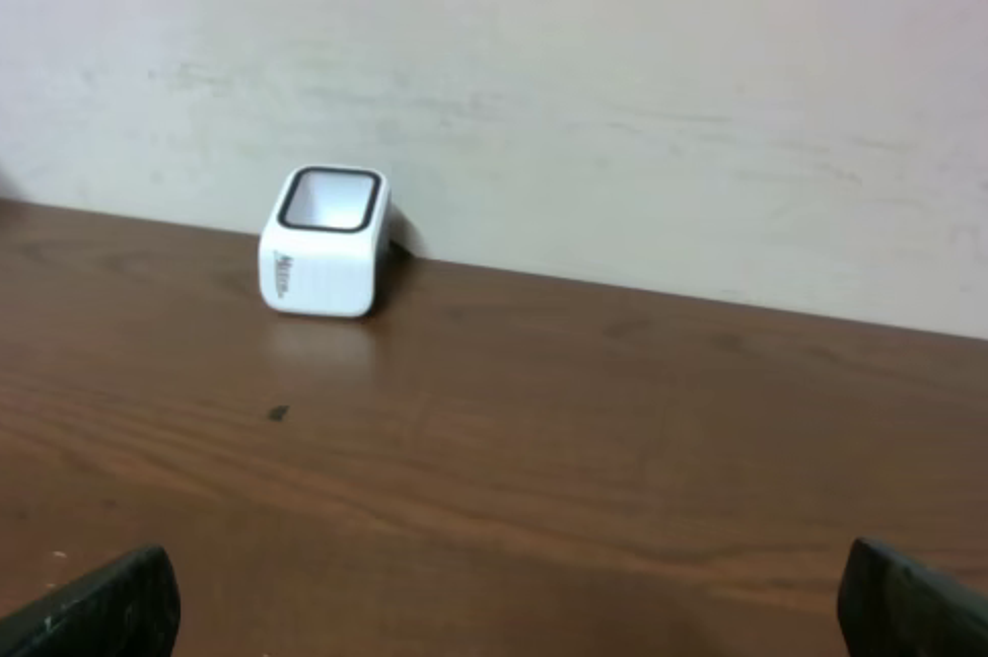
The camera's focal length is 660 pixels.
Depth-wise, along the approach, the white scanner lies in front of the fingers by 424 mm.
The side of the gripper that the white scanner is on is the left.
